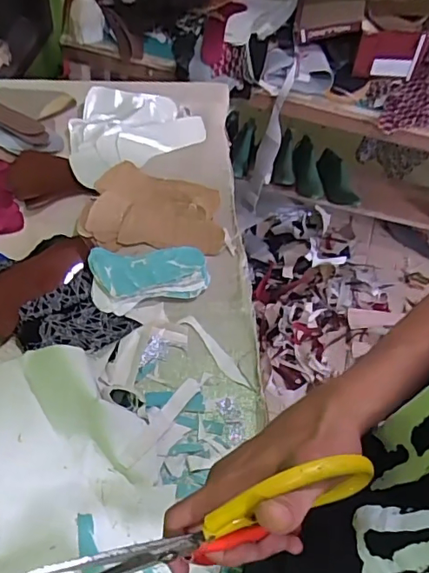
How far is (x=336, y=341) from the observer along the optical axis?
1.706m

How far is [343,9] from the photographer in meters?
1.296

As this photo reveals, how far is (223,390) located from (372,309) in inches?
46.48

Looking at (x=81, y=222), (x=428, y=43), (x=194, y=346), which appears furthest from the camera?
(x=428, y=43)

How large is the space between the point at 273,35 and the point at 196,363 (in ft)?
2.782

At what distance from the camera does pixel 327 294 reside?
70.49 inches

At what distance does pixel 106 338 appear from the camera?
0.726 m

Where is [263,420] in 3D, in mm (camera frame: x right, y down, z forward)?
(68, 192, 698)

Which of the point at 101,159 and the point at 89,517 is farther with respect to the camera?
the point at 101,159

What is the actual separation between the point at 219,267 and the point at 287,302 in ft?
3.053

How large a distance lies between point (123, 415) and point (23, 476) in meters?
0.148

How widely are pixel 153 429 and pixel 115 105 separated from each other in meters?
0.587

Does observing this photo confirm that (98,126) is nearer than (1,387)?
No

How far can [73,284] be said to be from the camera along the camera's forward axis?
29.97 inches

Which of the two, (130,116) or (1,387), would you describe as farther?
(130,116)

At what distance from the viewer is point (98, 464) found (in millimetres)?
623

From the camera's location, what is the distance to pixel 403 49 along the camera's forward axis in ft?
4.185

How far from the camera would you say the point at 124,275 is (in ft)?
2.522

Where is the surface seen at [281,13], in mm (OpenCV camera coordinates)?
(141, -580, 1309)

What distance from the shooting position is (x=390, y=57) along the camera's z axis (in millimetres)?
1280

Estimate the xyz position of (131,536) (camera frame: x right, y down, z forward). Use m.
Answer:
(-0.104, 0.312, 0.579)

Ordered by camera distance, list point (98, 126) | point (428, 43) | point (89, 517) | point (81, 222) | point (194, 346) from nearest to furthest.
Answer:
1. point (89, 517)
2. point (194, 346)
3. point (81, 222)
4. point (98, 126)
5. point (428, 43)

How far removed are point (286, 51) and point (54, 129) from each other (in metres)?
0.589
